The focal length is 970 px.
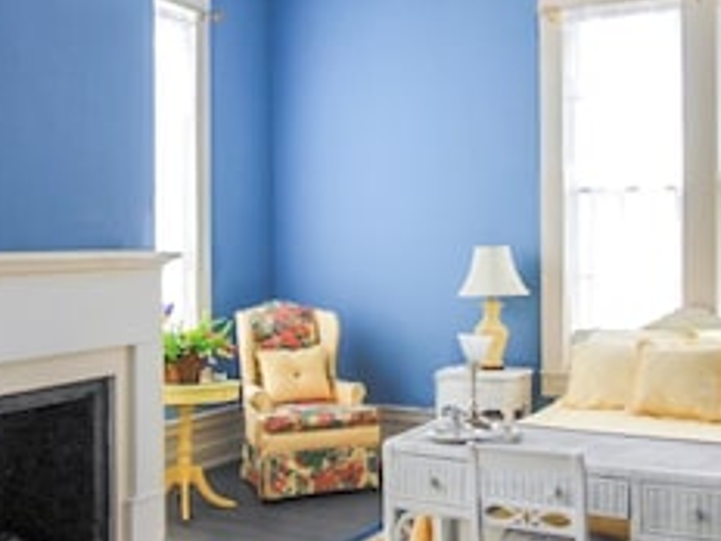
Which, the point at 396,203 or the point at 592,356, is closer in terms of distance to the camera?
the point at 592,356

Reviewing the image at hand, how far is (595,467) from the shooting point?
2.99 metres

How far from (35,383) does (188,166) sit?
7.80 ft

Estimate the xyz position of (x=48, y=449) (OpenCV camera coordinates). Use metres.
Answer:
(-1.32, 0.75, 4.09)

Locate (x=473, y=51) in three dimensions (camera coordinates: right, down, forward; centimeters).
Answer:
(70, -137, 605)

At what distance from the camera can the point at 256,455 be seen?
17.8 feet

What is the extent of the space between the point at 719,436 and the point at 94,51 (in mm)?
3099

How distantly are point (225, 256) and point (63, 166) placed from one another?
2.28 metres

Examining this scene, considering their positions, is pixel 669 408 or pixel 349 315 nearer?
pixel 669 408

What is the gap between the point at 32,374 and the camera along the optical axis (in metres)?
3.79

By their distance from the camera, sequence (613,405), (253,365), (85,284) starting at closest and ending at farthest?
(85,284) < (613,405) < (253,365)

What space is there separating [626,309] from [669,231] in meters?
0.51

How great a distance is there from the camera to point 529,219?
5.91 m

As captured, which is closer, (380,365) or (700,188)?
(700,188)

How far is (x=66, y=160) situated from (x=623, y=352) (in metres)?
2.80

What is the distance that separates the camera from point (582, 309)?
5781 millimetres

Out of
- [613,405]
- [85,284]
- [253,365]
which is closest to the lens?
[85,284]

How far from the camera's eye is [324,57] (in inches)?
256

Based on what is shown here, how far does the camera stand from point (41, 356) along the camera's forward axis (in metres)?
3.79

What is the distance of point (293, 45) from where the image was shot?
6589mm

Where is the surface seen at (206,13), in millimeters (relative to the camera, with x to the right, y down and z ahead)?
(-950, -1582, 5966)

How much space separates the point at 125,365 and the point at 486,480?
1943 mm

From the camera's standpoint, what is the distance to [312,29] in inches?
257
